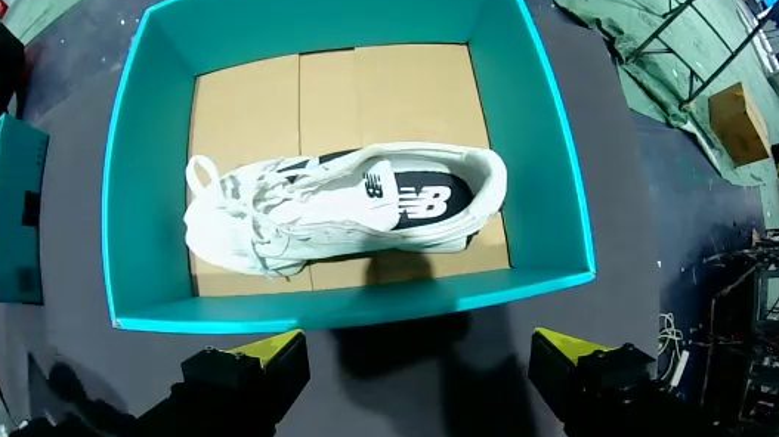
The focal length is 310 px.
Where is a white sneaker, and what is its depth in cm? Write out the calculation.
Pixel: (269, 216)
Opposite edges: (342, 152), (349, 252)
Size in the image = √((349 - 342)² + (252 - 152)²) = 100 px
Actual size ≈ 7.4 cm
Depth = focal length × actual size / size in the image = 310 × 7.4 / 100 = 22.9 cm
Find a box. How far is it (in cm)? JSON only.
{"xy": [280, 15], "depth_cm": 24.8}
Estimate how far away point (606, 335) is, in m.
0.353
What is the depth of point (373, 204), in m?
0.228
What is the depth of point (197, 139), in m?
0.290
